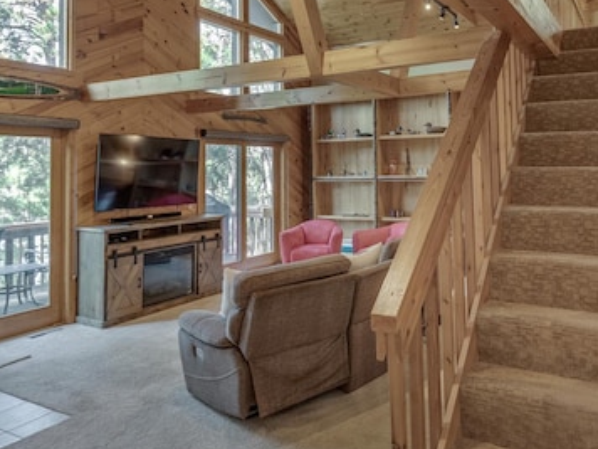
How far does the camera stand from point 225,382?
334 centimetres

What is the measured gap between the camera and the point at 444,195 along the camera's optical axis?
6.20 ft

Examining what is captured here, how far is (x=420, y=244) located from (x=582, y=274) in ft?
3.01

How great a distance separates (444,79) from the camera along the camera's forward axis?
6.36 meters

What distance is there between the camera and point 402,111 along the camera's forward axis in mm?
7842

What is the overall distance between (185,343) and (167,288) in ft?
8.90

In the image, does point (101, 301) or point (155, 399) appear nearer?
point (155, 399)

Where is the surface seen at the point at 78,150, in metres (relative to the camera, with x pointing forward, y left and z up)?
(5.73, 2.27, 0.78)

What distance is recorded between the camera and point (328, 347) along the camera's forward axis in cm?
355

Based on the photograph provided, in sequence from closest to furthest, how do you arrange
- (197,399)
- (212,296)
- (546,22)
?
1. (546,22)
2. (197,399)
3. (212,296)

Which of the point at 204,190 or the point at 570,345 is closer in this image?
the point at 570,345

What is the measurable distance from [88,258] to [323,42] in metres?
3.21

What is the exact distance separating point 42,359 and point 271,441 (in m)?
2.49

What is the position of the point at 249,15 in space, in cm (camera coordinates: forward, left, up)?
(809, 74, 316)

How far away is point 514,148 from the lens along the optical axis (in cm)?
294

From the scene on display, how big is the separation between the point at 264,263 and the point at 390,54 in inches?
187

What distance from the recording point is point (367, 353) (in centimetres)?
382

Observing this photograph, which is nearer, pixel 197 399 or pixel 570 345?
pixel 570 345

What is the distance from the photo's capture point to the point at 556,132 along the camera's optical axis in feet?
9.90

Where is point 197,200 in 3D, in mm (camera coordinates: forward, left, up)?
(6983, 1280, 311)

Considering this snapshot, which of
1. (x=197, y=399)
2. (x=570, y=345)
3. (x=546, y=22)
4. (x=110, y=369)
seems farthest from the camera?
(x=110, y=369)

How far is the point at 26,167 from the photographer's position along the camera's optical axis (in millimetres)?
5451

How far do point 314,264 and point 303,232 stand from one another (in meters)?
3.94
